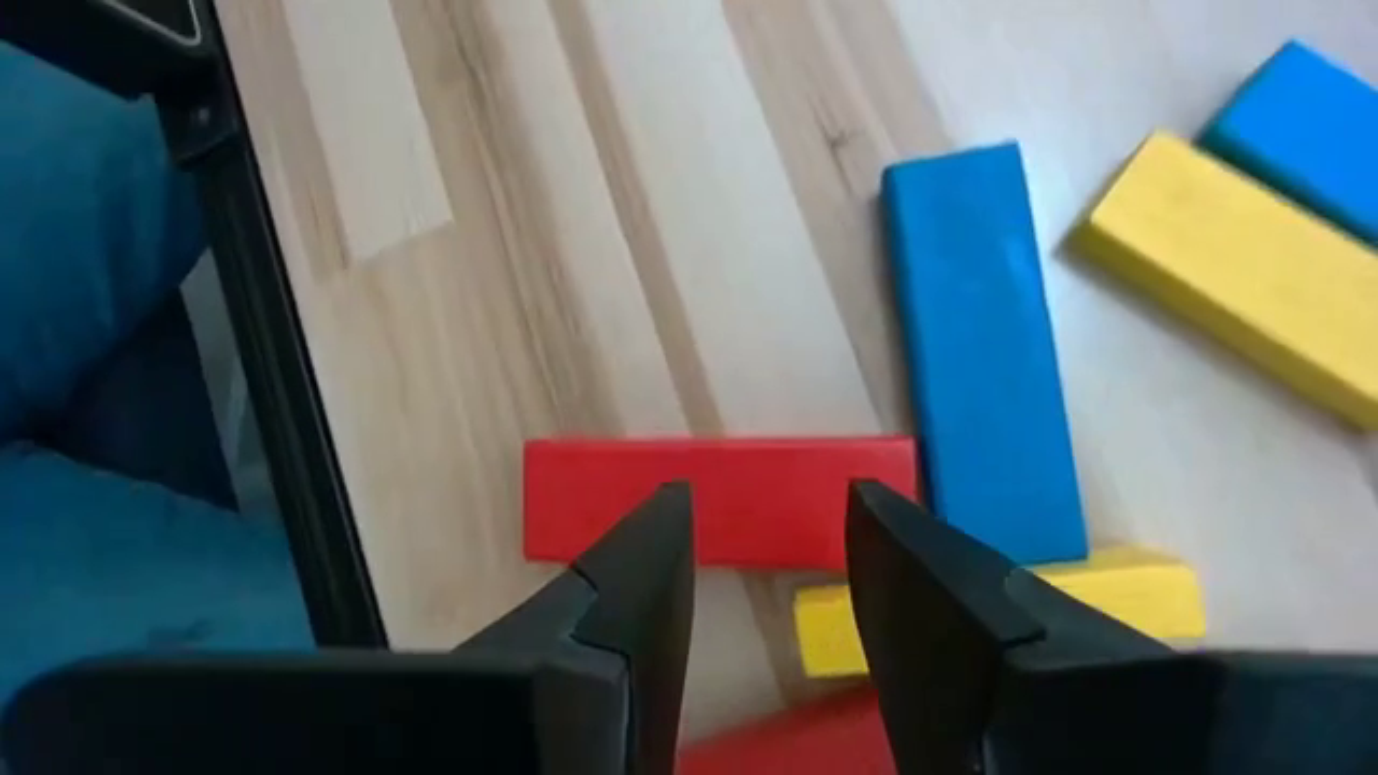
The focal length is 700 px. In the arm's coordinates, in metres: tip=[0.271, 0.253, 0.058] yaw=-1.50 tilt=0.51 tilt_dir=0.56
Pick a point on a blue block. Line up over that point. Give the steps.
Blue block: at (985, 343)
Going straight down, the gripper lands at: (799, 492)
Offset right in the image ~ 0.038 m
Offset up in the image ~ 0.031 m
Image right, in the arm's axes = (cos(yaw), sin(yaw)) = (cos(-1.50), sin(-1.50)) = (0.071, -0.997)
Image up, in the arm's axes = (-sin(yaw), cos(yaw)) = (0.997, 0.071)
Move = offset right * image right + offset up * image up = 0.038 * (0.071, -0.997) + 0.031 * (0.997, 0.071) = (0.034, -0.036) m
New position = tip + move = (0.271, 0.253) + (0.034, -0.036) = (0.305, 0.217) m
Distance to move = sqrt(0.034**2 + (-0.036)**2) = 0.050 m
Lined up before the move (within 0.02 m)? 0.050 >= 0.02, so no
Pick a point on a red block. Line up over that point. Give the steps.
Red block: at (722, 502)
Going straight down, the gripper lands at: (799, 492)
Offset right in the image ~ -0.017 m
Offset up in the image ~ -0.003 m
Image right, in the arm's axes = (cos(yaw), sin(yaw)) = (cos(-1.50), sin(-1.50)) = (0.071, -0.997)
Image up, in the arm's axes = (-sin(yaw), cos(yaw)) = (0.997, 0.071)
Move = offset right * image right + offset up * image up = -0.017 * (0.071, -0.997) + (-0.003) * (0.997, 0.071) = (-0.004, 0.017) m
New position = tip + move = (0.271, 0.253) + (-0.004, 0.017) = (0.267, 0.270) m
Distance to move = sqrt((-0.004)**2 + 0.017**2) = 0.017 m
Lined up before the move (within 0.02 m)? 0.017 < 0.02, so yes
